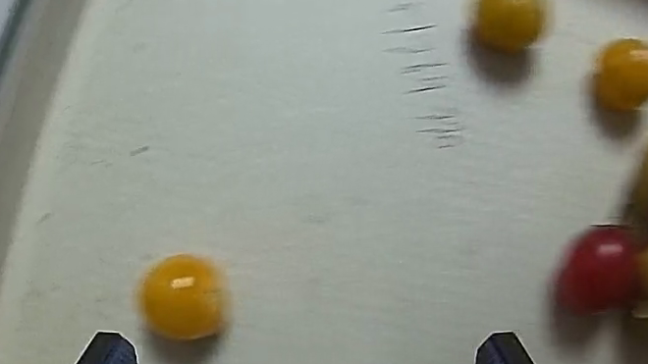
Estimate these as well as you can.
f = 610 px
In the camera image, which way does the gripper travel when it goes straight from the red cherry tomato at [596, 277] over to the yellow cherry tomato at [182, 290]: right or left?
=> left
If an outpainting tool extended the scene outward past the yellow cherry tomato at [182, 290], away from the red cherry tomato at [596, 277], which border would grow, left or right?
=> left
